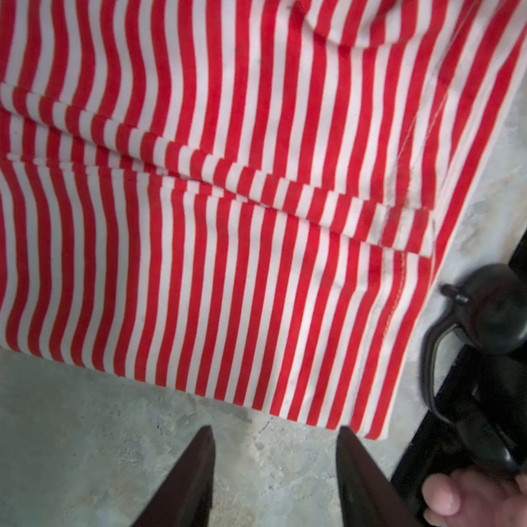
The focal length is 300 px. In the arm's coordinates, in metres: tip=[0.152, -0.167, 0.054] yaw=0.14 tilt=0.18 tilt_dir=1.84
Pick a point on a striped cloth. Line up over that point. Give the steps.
Striped cloth: at (164, 191)
Spot straight below the gripper: (274, 353)
Offset right in the image ≈ -0.046 m
Offset up in the image ≈ 0.070 m
Image right, in the arm's axes = (cos(yaw), sin(yaw)) = (cos(0.14), sin(0.14)) = (0.990, 0.140)
Image up, in the arm's axes = (-sin(yaw), cos(yaw)) = (-0.140, 0.990)
Move = offset right × image right + offset up × image up = -0.046 × (0.990, 0.140) + 0.070 × (-0.140, 0.990) = (-0.055, 0.063) m
Goal = tip + move = (0.152, -0.167) + (-0.055, 0.063) = (0.097, -0.104) m
Distance to move = √((-0.055)² + 0.063²) = 0.084 m
Lined up before the move (within 0.02 m)? 0.084 ≥ 0.02, so no
